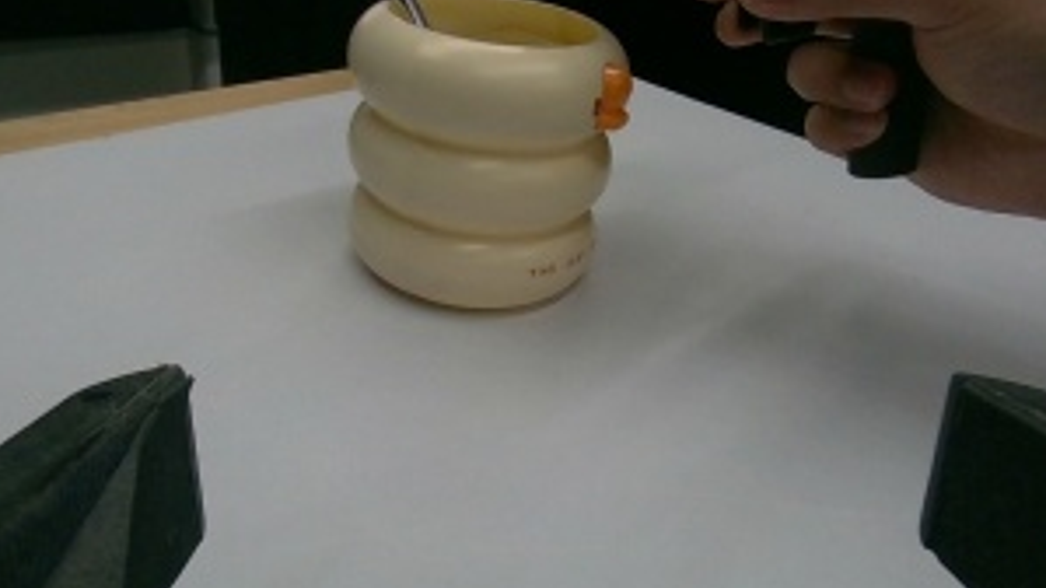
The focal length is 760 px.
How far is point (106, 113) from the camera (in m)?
0.47
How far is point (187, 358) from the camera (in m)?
0.26
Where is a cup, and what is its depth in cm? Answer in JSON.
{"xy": [495, 89], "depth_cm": 24.1}
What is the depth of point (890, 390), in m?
0.29
